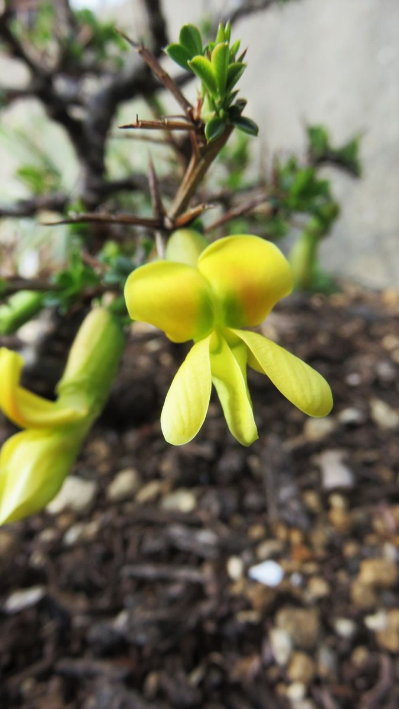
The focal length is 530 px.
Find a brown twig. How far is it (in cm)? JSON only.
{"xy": [107, 220], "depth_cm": 6.4}
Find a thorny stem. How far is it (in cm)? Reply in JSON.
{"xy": [197, 173], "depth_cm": 6.0}
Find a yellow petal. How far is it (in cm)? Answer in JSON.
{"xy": [233, 390], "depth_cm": 6.1}
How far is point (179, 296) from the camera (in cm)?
5.8
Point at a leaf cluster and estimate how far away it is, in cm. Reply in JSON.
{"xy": [215, 77], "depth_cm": 5.2}
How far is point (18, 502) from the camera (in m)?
0.079
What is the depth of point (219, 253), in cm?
5.7
